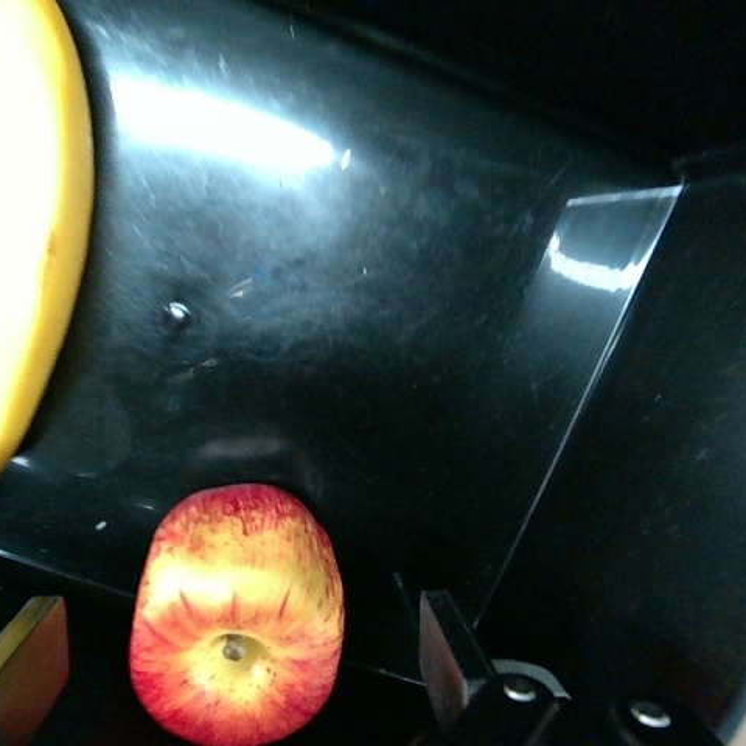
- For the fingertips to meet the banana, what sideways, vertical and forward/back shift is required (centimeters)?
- Left by 6.6 cm / up by 14.9 cm / forward by 1.2 cm.
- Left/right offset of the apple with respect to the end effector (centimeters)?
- Left by 0.2 cm.
